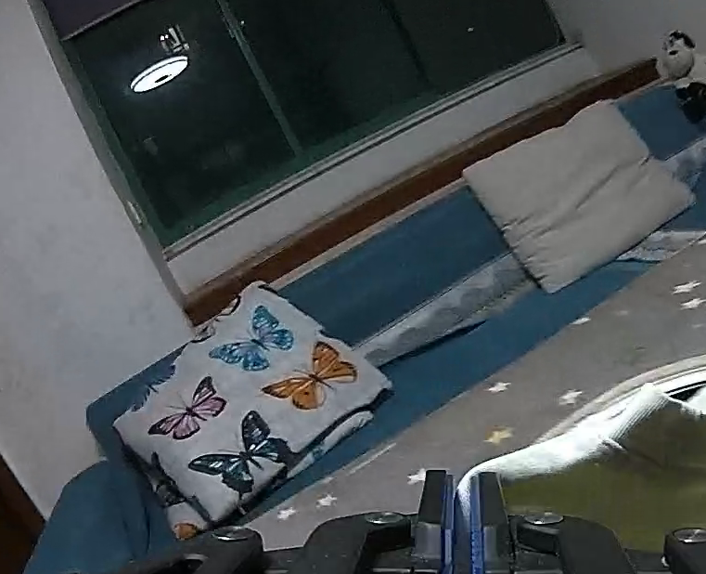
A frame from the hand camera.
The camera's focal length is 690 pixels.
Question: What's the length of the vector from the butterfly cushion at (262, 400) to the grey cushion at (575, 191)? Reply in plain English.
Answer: I'd say 1.13 metres.

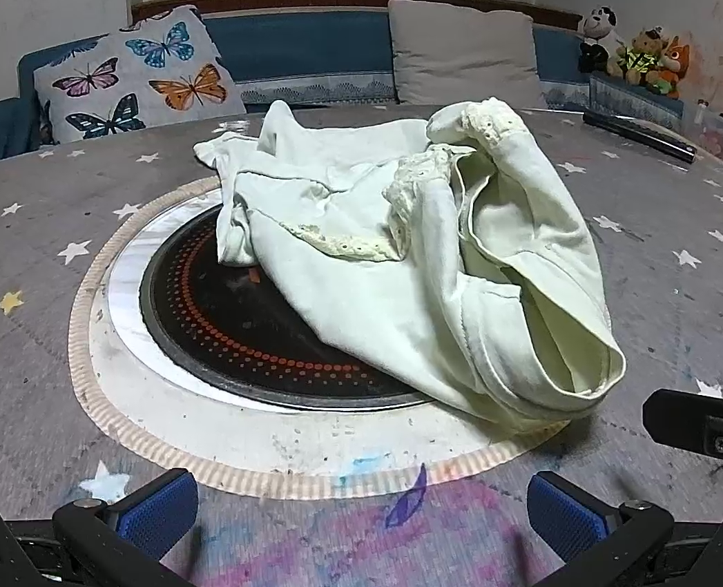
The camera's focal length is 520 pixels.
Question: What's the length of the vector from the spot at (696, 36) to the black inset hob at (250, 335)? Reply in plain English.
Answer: I'd say 2.19 metres.

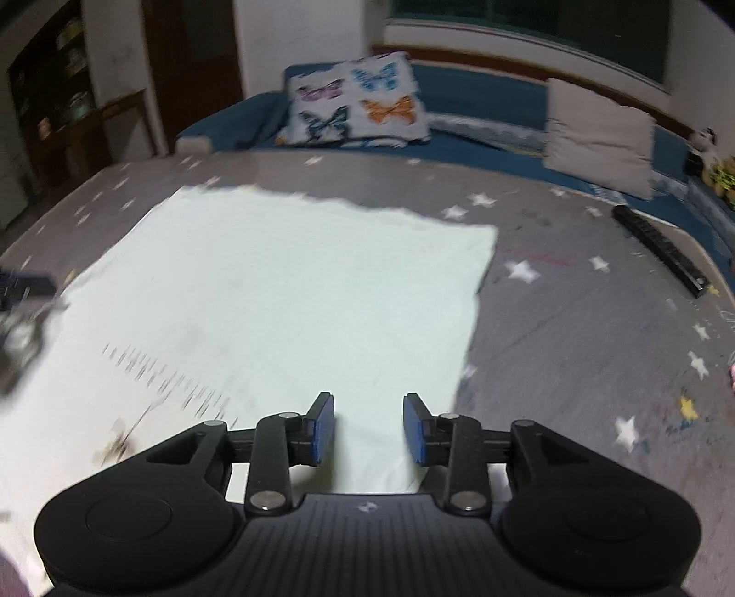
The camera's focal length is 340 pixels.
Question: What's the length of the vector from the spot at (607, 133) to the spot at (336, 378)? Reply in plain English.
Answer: I'd say 1.72 metres.

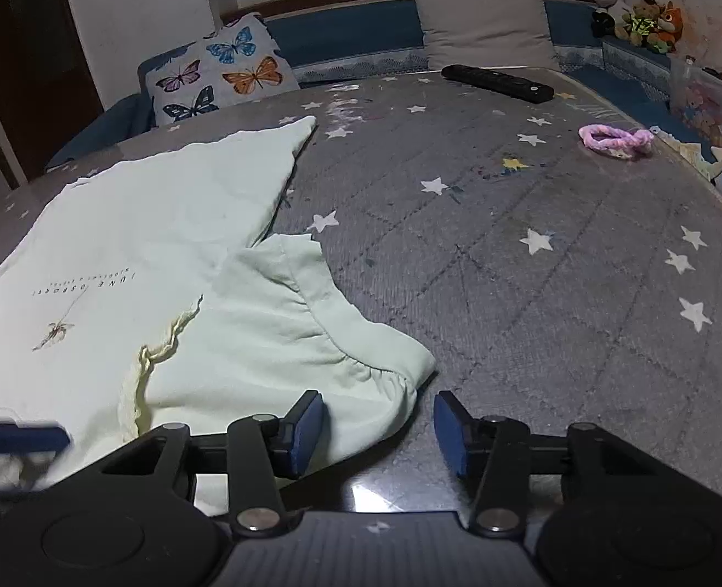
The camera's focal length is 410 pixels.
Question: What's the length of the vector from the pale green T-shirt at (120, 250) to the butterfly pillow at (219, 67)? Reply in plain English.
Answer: I'd say 1.51 metres.

